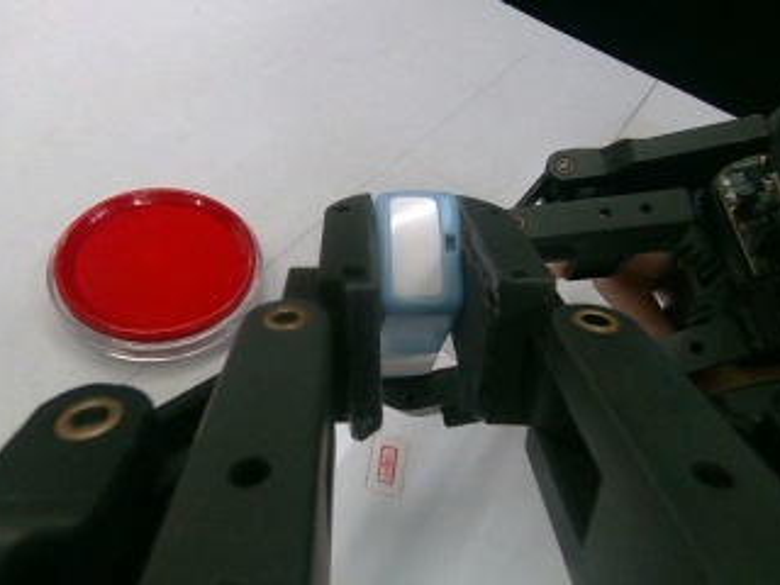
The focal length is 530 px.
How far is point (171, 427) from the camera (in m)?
0.07
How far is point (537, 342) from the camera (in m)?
0.09
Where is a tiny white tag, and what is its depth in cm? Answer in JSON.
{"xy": [388, 457], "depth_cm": 19.6}
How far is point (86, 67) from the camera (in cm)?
28.7
